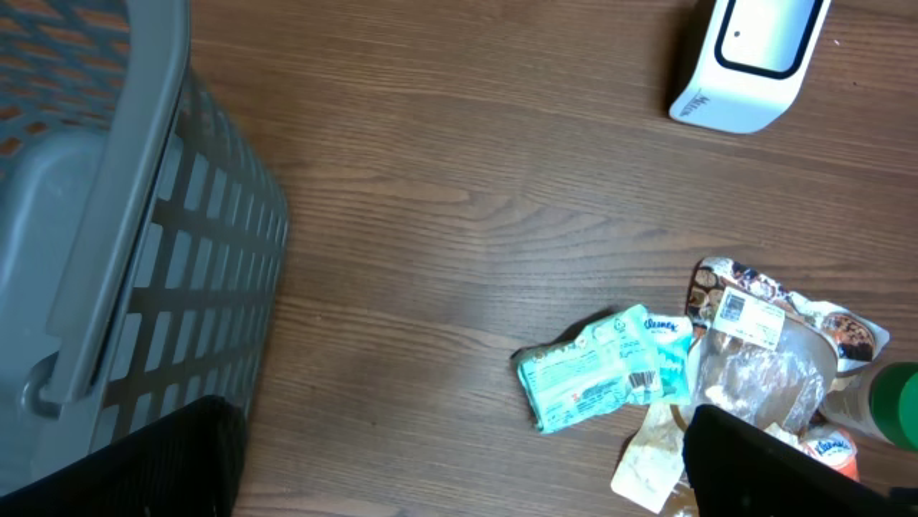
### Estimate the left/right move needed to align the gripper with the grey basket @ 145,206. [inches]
Close to 4.1 in left.

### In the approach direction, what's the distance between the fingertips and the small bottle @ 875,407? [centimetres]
19.7 cm along the approach axis.

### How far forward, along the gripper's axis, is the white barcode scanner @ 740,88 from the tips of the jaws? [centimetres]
33.4 cm along the approach axis.

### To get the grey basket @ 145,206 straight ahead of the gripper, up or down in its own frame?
Shift up.

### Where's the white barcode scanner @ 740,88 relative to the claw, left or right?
Pretty sure it's right.

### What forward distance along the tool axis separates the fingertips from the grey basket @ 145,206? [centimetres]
Roughly 7.6 cm ahead of the tips.

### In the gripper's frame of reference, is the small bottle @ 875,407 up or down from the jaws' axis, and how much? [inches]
Shift 7.2 in down.

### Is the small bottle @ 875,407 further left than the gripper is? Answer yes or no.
No.

